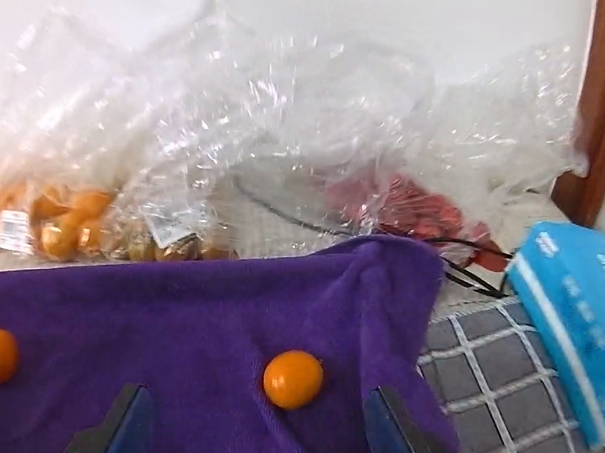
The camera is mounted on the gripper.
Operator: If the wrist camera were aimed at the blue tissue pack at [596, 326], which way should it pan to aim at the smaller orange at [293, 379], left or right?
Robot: left
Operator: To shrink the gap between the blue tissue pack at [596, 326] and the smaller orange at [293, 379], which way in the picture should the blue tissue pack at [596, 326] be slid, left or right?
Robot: left
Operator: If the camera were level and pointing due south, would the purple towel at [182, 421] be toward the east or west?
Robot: east
